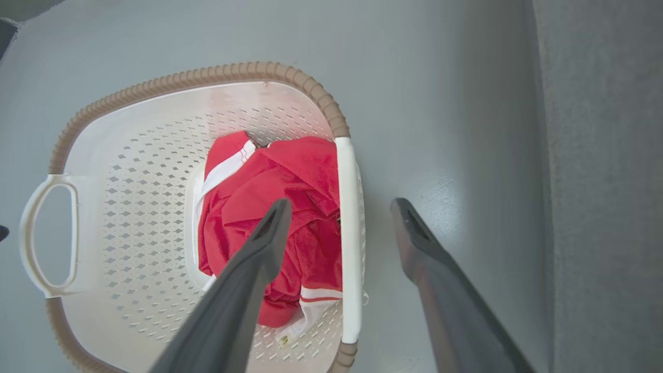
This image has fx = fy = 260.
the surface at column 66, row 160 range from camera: 8.1 inches.
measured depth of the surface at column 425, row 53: 9.9 inches.
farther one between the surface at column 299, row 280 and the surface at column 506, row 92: The surface at column 506, row 92.
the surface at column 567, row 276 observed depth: 6.5 inches.
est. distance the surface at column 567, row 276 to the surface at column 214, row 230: 10.4 inches.
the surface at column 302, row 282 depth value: 7.7 inches.
